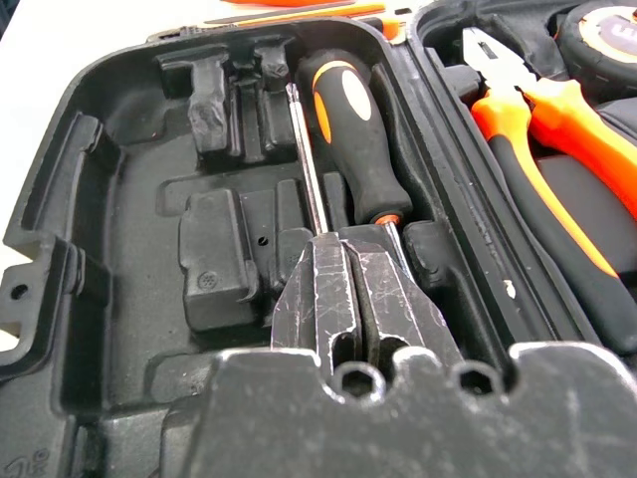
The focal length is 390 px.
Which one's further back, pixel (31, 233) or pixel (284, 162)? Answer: Pixel (284, 162).
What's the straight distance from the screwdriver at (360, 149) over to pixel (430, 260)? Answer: About 1.9 inches.
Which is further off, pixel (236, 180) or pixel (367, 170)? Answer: It would be pixel (236, 180).
